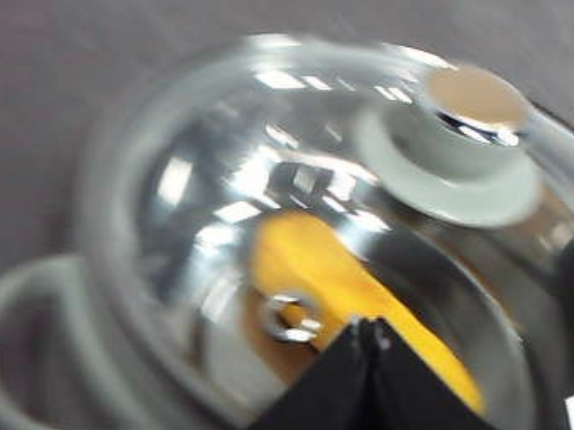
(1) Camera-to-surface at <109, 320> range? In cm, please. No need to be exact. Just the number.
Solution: 24
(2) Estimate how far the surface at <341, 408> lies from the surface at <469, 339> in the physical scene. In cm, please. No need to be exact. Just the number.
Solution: 28
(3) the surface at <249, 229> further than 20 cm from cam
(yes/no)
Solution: Yes
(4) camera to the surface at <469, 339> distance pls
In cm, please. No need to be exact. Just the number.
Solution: 36
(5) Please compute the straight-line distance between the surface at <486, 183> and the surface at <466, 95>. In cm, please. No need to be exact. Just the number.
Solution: 3
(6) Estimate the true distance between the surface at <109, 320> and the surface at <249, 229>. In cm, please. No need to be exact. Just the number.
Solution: 11
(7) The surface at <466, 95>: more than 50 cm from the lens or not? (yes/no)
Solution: No
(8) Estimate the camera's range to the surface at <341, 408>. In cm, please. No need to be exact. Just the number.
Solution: 10
